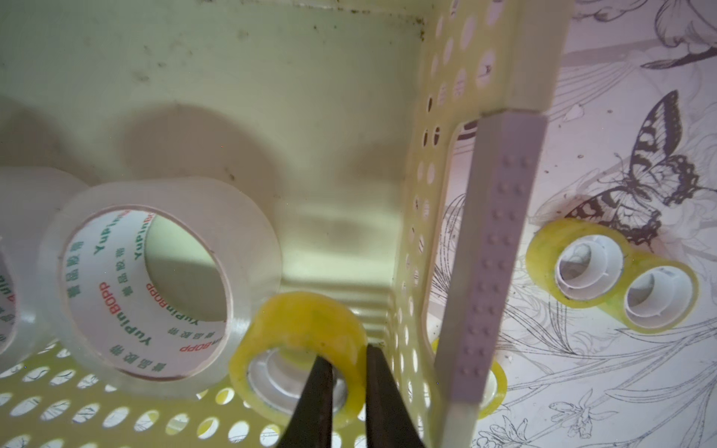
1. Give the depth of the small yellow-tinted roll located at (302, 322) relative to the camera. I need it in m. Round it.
0.08 m.
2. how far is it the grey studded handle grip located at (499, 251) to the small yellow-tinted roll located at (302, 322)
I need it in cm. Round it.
6 cm.
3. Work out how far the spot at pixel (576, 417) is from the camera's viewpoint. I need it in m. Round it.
0.18 m.
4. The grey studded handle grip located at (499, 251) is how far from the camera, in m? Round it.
0.07 m.
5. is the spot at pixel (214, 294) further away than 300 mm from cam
No.
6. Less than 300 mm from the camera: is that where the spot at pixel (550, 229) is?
Yes.
